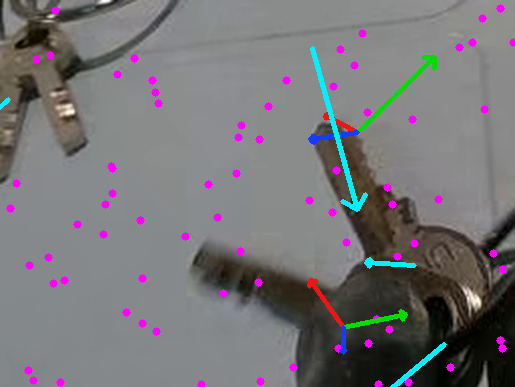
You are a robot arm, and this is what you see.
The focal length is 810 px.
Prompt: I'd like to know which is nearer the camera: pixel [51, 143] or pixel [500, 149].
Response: Pixel [500, 149].

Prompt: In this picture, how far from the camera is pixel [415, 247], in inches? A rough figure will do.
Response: About 5 in.

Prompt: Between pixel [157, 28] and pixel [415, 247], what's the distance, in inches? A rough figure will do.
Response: About 3 in.

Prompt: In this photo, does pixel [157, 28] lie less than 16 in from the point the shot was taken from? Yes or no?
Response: Yes.

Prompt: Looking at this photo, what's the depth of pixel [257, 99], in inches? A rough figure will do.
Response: About 6 in.

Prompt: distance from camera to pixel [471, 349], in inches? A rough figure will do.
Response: About 4 in.

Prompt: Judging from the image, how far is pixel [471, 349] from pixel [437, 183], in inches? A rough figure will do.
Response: About 1 in.

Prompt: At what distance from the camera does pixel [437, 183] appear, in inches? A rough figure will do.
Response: About 5 in.

